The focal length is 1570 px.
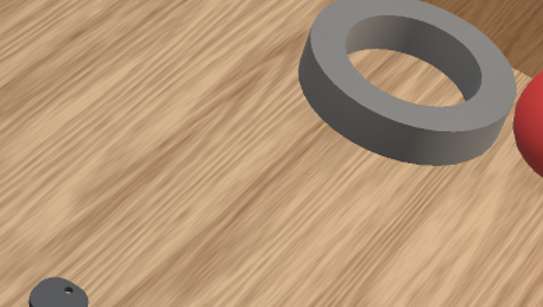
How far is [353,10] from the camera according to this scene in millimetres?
861

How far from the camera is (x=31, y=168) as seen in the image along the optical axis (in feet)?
2.419

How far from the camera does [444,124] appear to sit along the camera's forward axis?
80.5 centimetres

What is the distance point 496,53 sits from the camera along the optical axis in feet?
2.839
